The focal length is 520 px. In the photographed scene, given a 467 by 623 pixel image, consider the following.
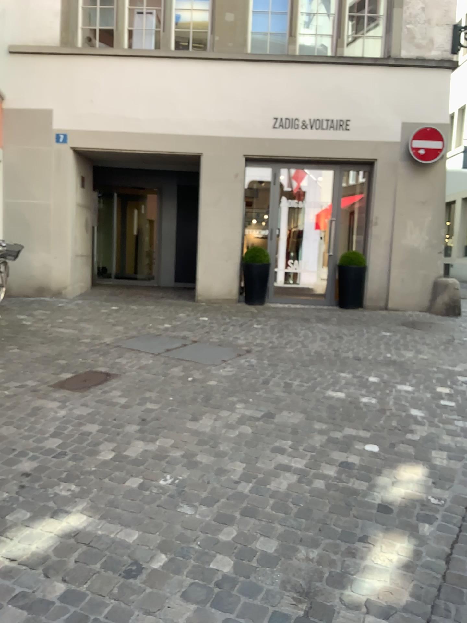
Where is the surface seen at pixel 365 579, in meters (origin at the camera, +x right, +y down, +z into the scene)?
(0.51, 1.05, 2.03)

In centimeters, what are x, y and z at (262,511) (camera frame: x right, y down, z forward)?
(13, 96, 248)

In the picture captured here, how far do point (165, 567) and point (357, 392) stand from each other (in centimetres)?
256

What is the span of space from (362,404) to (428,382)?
2.92 feet

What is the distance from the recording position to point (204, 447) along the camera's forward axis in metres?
3.14

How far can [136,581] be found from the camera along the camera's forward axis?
1.99 metres

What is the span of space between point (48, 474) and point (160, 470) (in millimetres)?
590

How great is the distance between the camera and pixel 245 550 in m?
2.19

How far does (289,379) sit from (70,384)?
1.84m

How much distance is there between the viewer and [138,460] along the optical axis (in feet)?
9.69

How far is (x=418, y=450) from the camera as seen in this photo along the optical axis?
10.5ft

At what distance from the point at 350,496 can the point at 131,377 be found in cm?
241

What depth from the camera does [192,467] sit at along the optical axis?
289 centimetres

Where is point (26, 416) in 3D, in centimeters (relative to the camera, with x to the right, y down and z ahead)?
(-142, 73, 356)

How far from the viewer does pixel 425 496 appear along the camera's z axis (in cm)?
268

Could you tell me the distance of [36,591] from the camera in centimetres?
194

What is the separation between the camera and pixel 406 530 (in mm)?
2377
